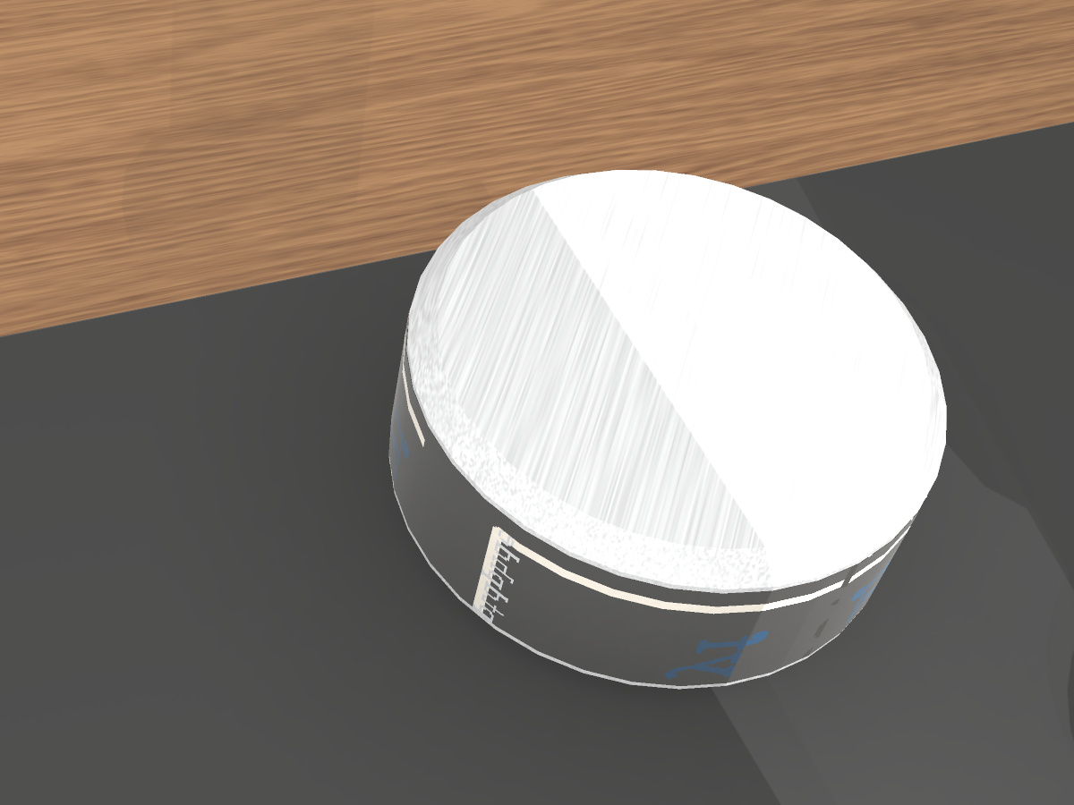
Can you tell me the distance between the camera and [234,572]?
261 mm

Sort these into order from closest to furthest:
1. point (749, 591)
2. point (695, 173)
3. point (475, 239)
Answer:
1. point (749, 591)
2. point (475, 239)
3. point (695, 173)

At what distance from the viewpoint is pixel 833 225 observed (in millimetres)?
336

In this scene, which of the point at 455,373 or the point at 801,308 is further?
the point at 801,308

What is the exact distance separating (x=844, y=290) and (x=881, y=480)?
39 millimetres

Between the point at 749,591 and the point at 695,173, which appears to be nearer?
the point at 749,591

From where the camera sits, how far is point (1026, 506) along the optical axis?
0.30 meters

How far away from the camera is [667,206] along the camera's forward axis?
279mm

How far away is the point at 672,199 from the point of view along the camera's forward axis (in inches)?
11.02

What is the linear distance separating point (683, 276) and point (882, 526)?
0.170ft

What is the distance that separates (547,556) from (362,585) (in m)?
0.04

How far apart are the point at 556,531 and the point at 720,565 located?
0.02m

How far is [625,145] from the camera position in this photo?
5.639 feet

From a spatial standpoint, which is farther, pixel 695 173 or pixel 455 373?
pixel 695 173

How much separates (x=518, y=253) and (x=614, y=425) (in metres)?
0.04

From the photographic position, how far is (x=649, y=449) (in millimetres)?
244

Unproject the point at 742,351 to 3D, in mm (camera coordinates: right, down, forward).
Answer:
(31, -8, 260)

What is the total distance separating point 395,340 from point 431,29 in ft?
5.05

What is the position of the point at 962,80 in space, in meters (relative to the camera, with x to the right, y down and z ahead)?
(0.473, -0.357, 1.887)

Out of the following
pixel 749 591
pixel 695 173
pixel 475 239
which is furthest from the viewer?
pixel 695 173

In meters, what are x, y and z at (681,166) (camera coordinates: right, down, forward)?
(0.146, -0.238, 1.712)

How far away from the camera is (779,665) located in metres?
0.26

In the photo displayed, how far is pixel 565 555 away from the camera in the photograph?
0.776 ft
